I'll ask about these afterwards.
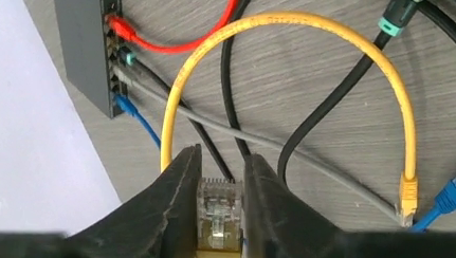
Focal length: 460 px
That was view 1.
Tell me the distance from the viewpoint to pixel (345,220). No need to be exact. Approximately 354 mm
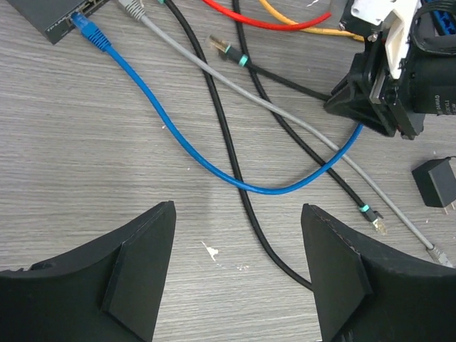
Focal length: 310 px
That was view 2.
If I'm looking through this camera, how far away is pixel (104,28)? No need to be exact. Approximately 283 mm
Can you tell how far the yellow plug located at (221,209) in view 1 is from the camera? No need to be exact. Approximately 130 mm
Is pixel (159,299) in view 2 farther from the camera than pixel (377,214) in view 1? No
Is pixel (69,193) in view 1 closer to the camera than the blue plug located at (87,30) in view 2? No
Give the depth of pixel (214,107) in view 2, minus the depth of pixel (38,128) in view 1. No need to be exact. -424 mm
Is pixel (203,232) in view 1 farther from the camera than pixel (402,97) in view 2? No
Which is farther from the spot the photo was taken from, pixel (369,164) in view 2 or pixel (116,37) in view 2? Pixel (369,164) in view 2
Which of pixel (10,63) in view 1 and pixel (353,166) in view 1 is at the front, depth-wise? Pixel (353,166) in view 1
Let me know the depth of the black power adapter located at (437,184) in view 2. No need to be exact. Approximately 340 mm
